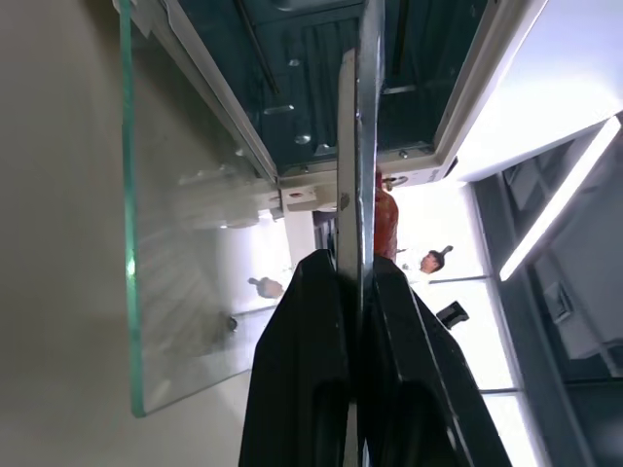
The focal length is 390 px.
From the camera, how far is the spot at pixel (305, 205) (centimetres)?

About 40.7 centimetres from the camera.

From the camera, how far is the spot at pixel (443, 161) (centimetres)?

About 33.3 centimetres from the camera.

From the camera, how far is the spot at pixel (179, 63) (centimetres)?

About 19.2 centimetres from the camera.

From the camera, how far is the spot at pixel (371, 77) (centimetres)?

About 7.4 centimetres from the camera.

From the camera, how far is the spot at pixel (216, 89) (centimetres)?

About 22.5 centimetres from the camera.

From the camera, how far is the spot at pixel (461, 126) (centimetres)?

About 29.8 centimetres from the camera.

